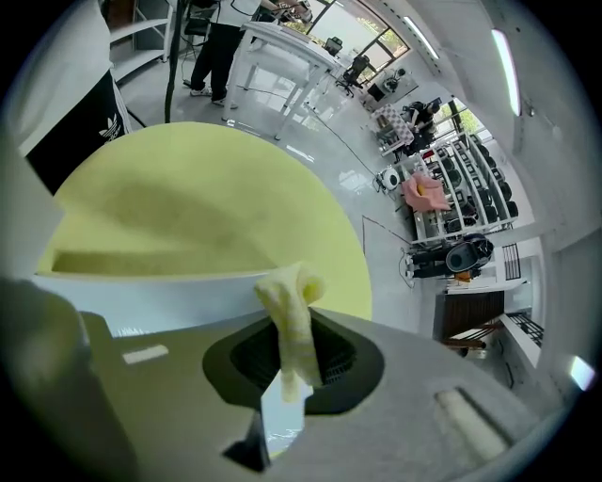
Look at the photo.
Query: Can you estimate how far the point at column 242, row 228 is from the point at column 200, row 186? [inches] Answer in JSON.
Result: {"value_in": 3}
Query: What depth would a depth sensor at the camera report for the point at column 334, row 239? [inches] Answer in JSON.
Result: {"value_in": 9}
Query: How much farther than the point at column 310, row 201 is the point at column 279, row 145 from the camera? [inches] Answer in JSON.
Result: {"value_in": 37}
Query: Is it more than 200 inches from the camera to the point at column 413, row 294? Answer in JSON.
Result: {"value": false}
Query: I'd like the distance from the camera to the point at column 200, row 186. [inches] Answer in JSON.
Result: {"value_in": 6}
Query: If you stretched a string from the point at column 310, row 201 straight to the point at column 390, row 140, how long would it be? [inches] Answer in JSON.
Result: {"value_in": 158}
Query: Okay, how far behind the point at column 242, row 228 does the point at column 390, row 140 sit? [inches] Answer in JSON.
Result: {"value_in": 99}
